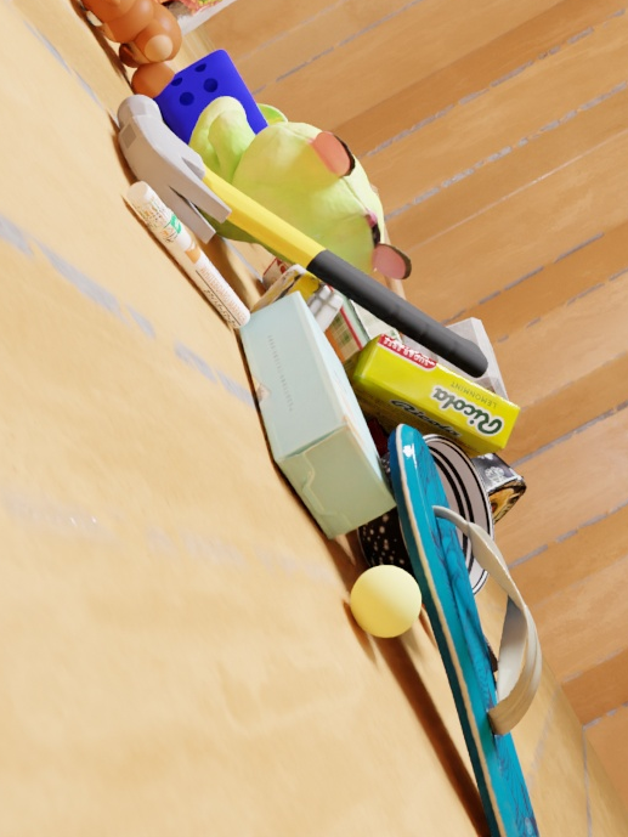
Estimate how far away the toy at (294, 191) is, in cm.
88.2
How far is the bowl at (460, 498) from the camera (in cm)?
80.3
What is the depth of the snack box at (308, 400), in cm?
72.5
